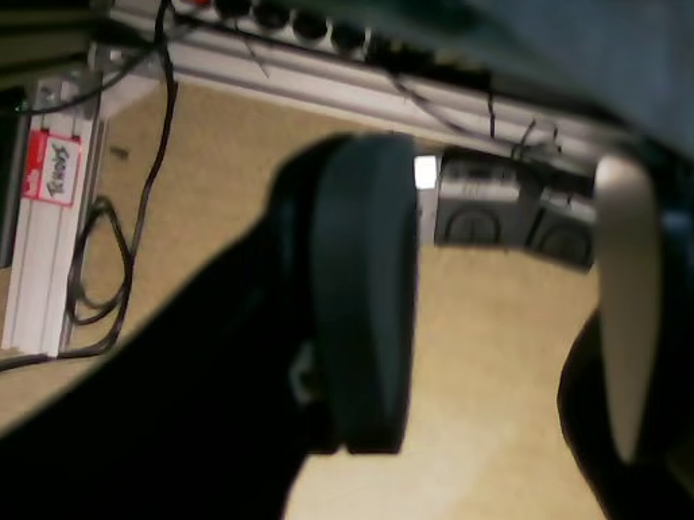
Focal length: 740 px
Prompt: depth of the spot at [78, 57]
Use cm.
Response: The depth is 71.4 cm.

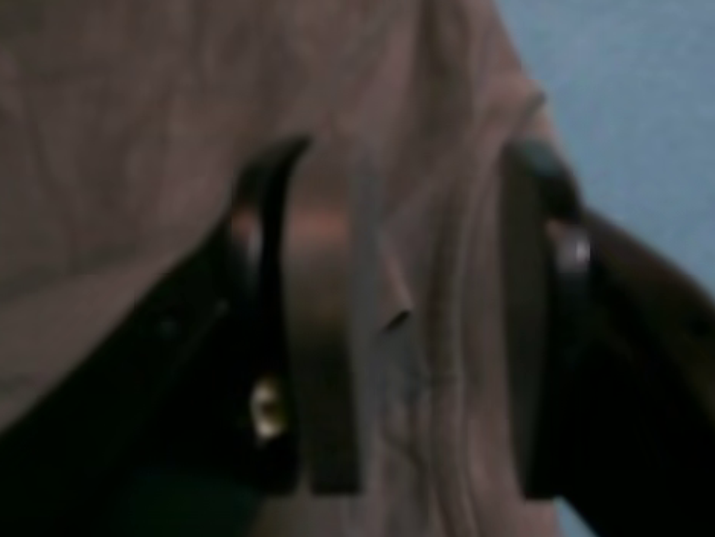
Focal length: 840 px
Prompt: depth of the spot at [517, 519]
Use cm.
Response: The depth is 19.7 cm.

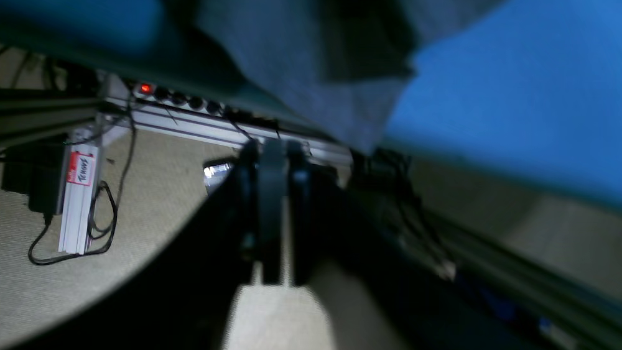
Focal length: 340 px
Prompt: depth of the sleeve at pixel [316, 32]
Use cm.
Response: The depth is 16.3 cm.

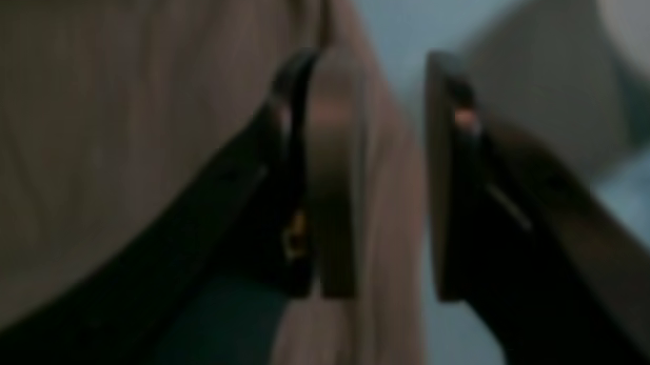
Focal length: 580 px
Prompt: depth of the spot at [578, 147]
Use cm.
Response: The depth is 20.8 cm.

